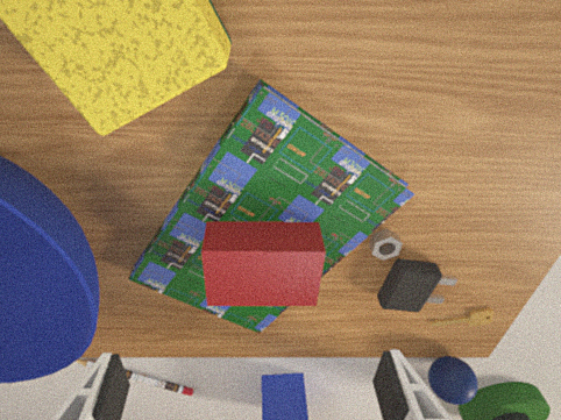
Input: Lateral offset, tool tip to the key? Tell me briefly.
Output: 19.1 cm right or so.
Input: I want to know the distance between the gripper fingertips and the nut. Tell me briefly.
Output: The gap is 18.9 cm.
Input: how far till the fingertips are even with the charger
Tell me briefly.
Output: About 12.9 cm along the axis.
